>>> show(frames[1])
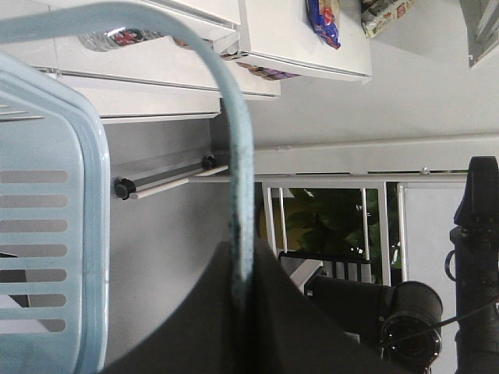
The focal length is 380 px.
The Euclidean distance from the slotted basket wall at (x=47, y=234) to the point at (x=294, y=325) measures 25.1 cm.
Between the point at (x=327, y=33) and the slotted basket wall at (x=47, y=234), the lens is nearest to the slotted basket wall at (x=47, y=234).
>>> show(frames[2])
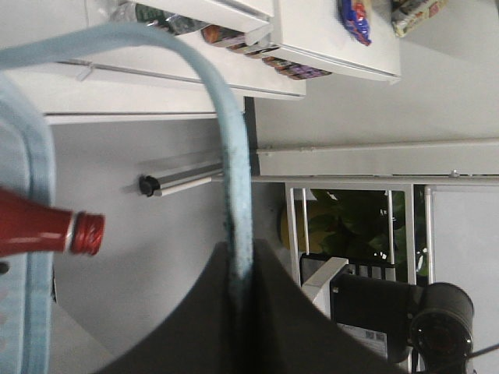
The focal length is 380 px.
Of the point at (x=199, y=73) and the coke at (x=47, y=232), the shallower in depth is the point at (x=199, y=73).
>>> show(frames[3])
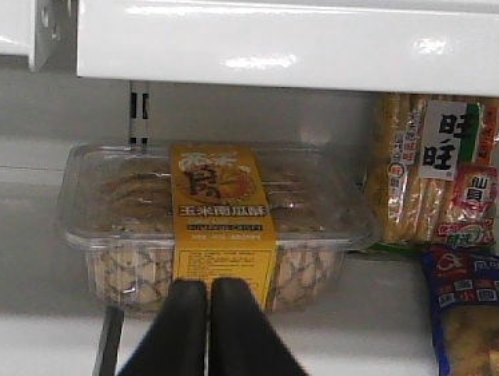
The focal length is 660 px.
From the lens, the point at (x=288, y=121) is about 65.6 cm away.
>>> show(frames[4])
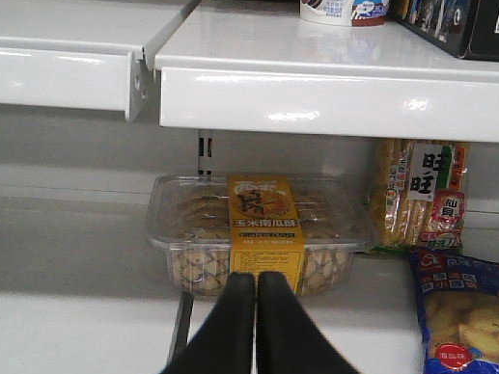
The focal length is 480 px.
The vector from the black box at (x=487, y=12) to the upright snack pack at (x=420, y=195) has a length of 36.3 cm.
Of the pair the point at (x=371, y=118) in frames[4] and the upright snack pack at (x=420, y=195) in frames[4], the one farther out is the upright snack pack at (x=420, y=195) in frames[4].
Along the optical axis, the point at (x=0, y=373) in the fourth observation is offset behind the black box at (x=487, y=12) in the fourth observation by 17.7 cm.
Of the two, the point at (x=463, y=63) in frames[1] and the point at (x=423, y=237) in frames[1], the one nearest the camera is the point at (x=423, y=237) in frames[1].
